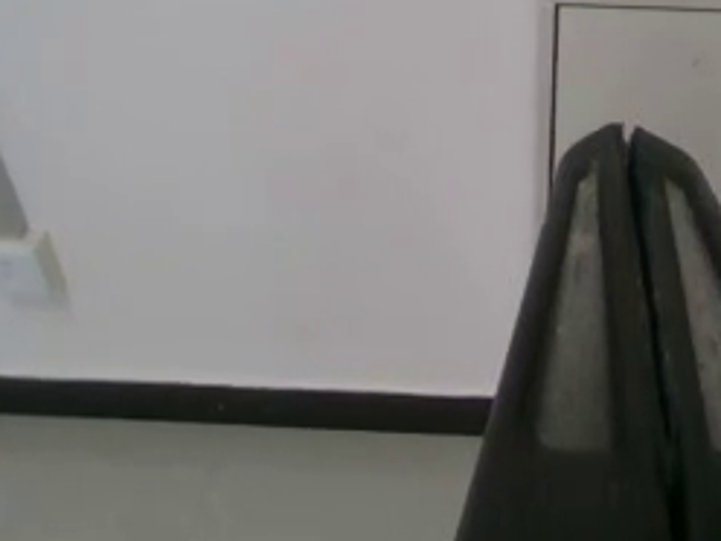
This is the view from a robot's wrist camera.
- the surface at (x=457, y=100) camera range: 82.0 cm
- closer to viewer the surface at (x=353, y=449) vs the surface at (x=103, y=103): the surface at (x=103, y=103)
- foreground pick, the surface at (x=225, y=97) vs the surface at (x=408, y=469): the surface at (x=225, y=97)
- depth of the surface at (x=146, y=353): 111.7 cm
